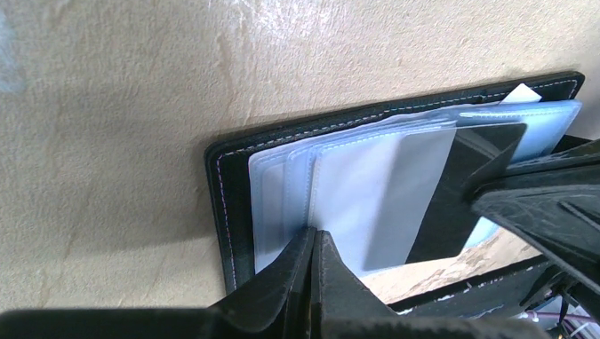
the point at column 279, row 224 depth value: 13.7 cm
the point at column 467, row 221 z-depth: 18.0 cm
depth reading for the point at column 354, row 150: 12.6 cm
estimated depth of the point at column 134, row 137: 10.1 cm
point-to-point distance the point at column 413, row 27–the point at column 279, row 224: 7.9 cm
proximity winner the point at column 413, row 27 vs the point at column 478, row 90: the point at column 413, row 27
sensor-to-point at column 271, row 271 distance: 9.8 cm
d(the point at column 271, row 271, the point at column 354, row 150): 4.9 cm
